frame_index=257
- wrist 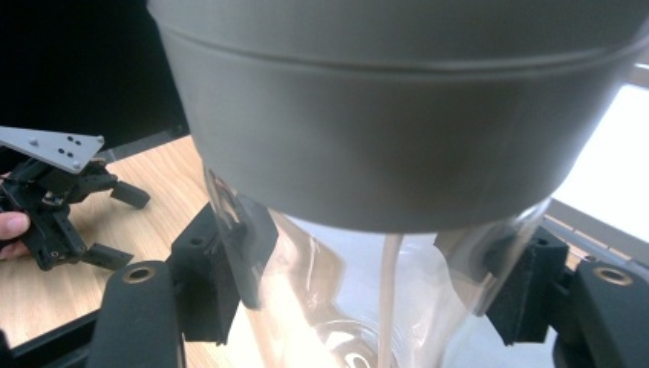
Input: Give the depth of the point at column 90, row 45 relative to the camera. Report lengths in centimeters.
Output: 105.2 cm
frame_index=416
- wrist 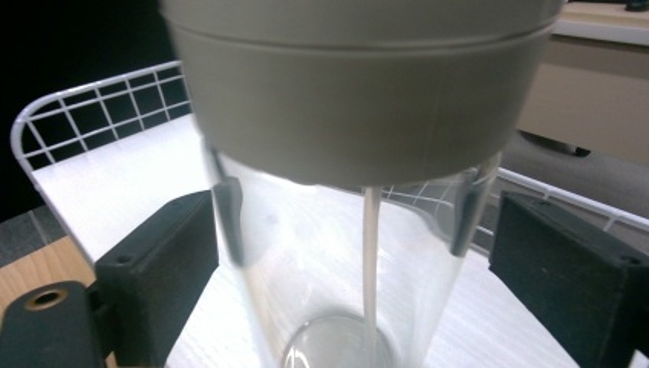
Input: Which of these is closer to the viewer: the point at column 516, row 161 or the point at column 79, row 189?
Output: The point at column 79, row 189
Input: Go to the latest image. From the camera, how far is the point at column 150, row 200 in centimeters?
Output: 23.0 cm
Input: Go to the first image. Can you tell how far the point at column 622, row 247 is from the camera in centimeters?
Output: 36.4 cm
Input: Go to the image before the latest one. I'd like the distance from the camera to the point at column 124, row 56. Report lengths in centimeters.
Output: 111.1 cm
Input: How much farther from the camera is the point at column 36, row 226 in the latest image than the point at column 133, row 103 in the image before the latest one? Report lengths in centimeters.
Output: 19.5 cm
